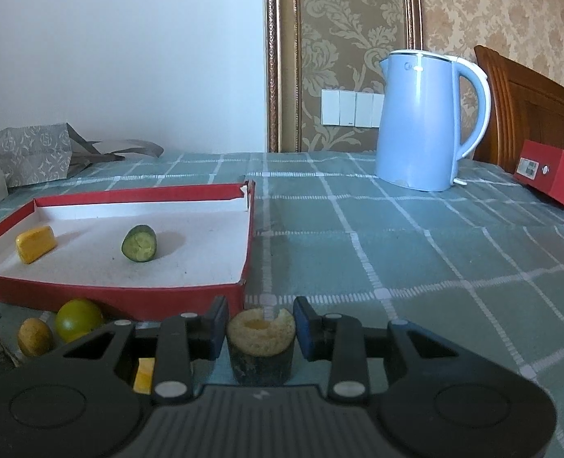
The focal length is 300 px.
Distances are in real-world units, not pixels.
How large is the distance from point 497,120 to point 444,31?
0.978ft

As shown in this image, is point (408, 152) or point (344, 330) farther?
point (408, 152)

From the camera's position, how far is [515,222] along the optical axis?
355 millimetres

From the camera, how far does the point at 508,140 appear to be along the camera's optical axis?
0.674 metres

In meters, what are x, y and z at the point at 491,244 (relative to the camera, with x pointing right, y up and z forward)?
(0.250, -0.018, 0.299)

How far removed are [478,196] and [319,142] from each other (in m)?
0.408

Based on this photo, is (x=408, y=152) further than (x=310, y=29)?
No

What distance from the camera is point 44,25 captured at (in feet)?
1.812

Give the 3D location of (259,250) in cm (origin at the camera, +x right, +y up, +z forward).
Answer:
(-2.1, -2.0, 28.6)

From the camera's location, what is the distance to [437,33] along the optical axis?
2.161ft

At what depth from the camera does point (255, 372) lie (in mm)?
116

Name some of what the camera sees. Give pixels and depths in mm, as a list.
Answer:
- blue kettle [427, 121]: 425 mm
- brownish fruit [36, 336]: 137 mm
- red tray [106, 292]: 172 mm
- green tomato [80, 319]: 151 mm

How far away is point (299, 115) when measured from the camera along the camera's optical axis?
69.4 cm

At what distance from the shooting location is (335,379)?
0.202ft

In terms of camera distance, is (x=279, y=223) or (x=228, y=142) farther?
(x=228, y=142)

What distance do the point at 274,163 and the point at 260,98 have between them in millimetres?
292

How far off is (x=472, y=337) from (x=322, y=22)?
2.328 feet

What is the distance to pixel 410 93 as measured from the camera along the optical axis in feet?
1.391
